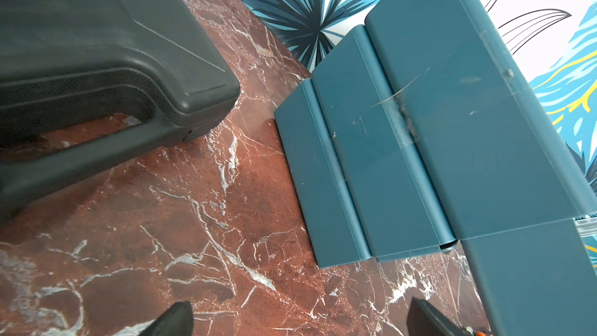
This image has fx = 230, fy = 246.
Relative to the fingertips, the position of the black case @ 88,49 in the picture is higher.
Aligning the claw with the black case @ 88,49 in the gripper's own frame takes 0.124 meters to the left and 0.092 meters up.
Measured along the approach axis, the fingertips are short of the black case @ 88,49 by 0.089 meters.
